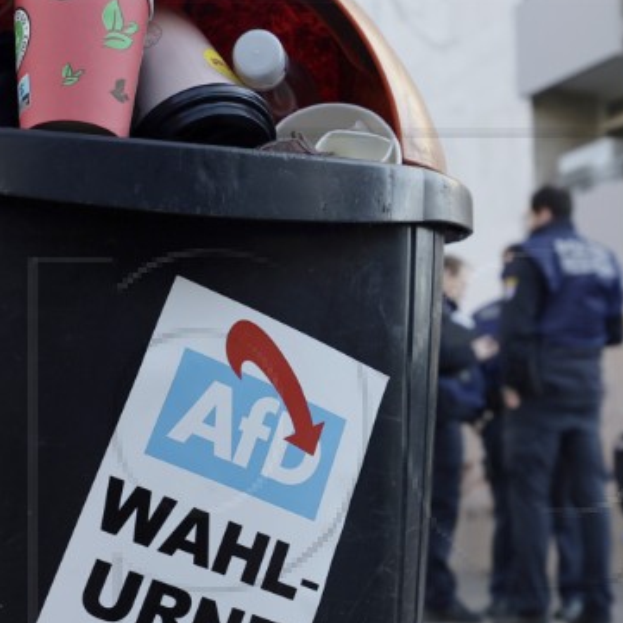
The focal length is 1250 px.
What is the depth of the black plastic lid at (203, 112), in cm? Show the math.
Edge pixels: (136, 119), (275, 132)
True size: about 17.0 cm
Apparent size = sqrt((275 - 136)^2 + (132 - 119)^2) = 140 px
Depth = focal length * true size / apparent size = 1250 * 17.0 / 140 = 151.8 cm
